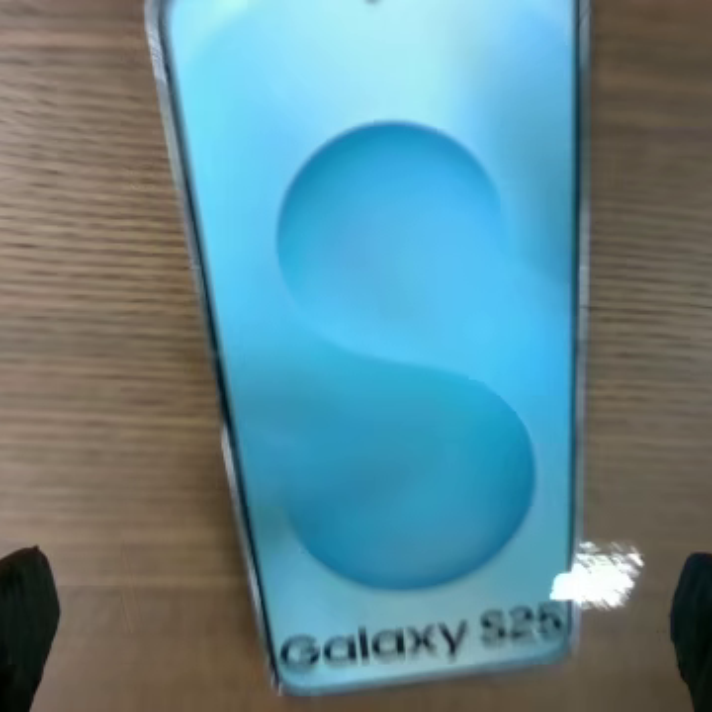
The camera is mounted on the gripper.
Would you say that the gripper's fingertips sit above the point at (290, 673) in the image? Yes.
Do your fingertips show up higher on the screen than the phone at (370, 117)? No.
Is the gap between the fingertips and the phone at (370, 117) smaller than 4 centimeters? No.
